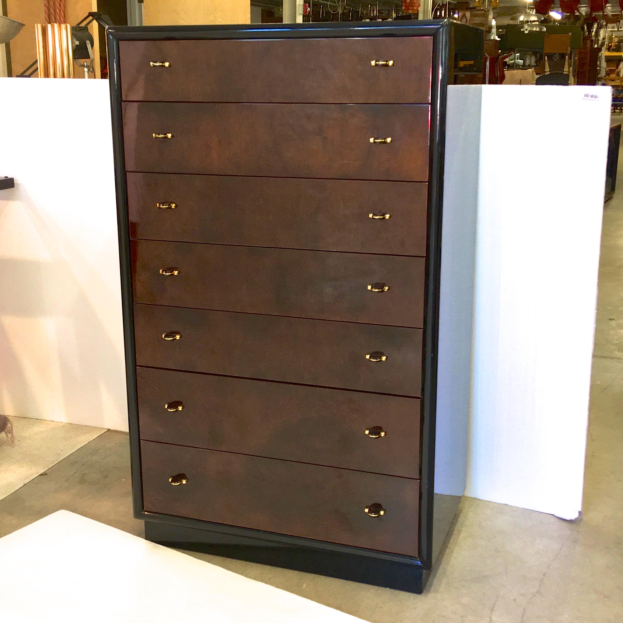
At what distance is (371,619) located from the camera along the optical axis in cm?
194

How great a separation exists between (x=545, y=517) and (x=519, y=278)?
0.78 m

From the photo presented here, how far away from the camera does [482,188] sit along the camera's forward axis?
7.45 ft

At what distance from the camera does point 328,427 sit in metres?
1.97

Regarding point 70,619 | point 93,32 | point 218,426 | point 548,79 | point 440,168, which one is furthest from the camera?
point 93,32

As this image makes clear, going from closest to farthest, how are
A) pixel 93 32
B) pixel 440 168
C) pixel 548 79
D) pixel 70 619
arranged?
pixel 70 619 < pixel 440 168 < pixel 548 79 < pixel 93 32

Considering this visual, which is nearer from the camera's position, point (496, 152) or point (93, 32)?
point (496, 152)

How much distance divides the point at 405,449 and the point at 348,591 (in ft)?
1.47

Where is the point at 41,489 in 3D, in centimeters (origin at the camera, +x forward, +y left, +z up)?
(263, 94, -62)

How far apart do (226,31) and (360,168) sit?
45 cm

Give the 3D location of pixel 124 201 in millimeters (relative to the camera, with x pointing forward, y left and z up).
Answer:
(1984, 490, 288)

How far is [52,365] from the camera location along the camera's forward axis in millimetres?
3125

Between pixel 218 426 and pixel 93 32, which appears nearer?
pixel 218 426

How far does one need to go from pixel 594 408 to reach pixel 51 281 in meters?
2.31

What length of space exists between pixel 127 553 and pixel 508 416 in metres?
1.33

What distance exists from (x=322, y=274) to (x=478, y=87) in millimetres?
746

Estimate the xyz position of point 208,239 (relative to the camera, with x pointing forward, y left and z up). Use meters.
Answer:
(1.94, 0.26, 0.18)

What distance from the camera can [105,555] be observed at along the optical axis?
1.57 meters

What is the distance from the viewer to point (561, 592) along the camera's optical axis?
6.69ft

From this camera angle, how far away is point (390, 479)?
1.94 meters

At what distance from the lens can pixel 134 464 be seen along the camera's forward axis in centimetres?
219

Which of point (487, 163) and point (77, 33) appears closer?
point (487, 163)

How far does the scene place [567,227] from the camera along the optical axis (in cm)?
222
